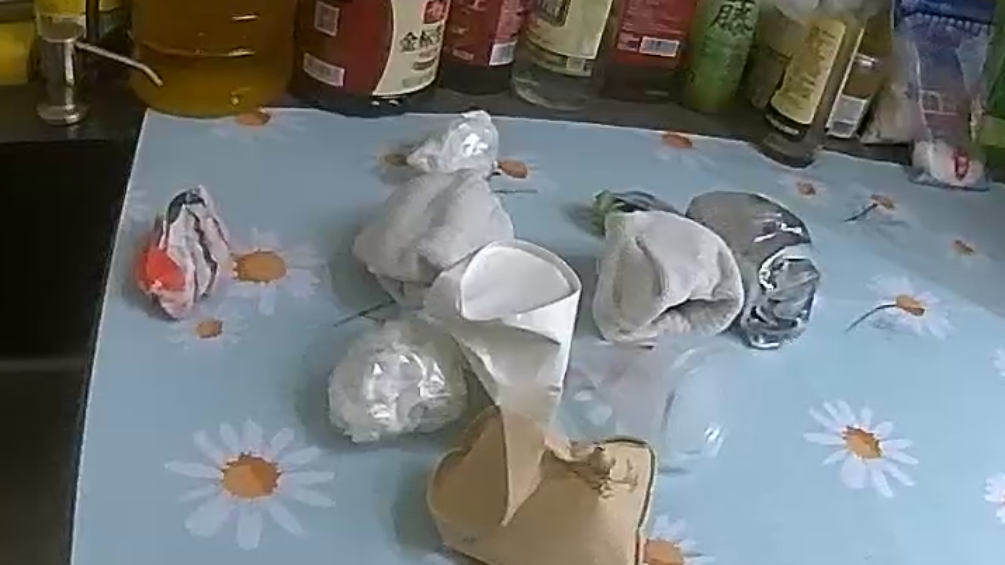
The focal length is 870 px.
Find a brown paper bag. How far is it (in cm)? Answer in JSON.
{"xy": [532, 506], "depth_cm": 32.0}
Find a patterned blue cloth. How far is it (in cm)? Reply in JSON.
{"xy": [993, 442], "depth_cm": 47.1}
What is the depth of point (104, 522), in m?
0.31
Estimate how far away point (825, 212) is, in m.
0.61
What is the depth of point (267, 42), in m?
0.51
